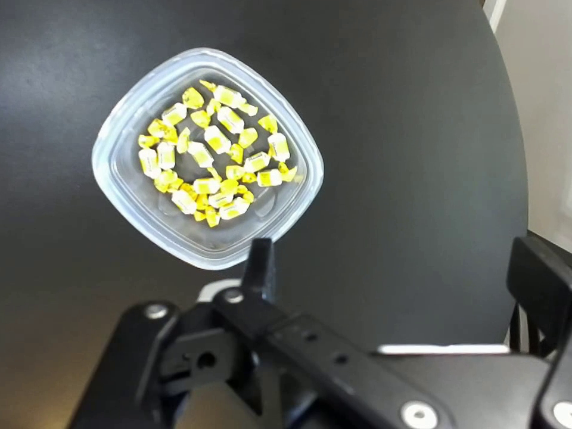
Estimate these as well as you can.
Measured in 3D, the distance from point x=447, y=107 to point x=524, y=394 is 15.0 inches.
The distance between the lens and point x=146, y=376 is 3.4 inches.
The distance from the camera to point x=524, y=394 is 3.2 inches.
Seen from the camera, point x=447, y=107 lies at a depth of 16.4 inches.
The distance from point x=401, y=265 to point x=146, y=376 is 16.9 inches.
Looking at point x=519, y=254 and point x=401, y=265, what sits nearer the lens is point x=519, y=254.
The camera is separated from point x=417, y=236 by 18.6 inches.
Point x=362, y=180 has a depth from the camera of 17.5 inches.
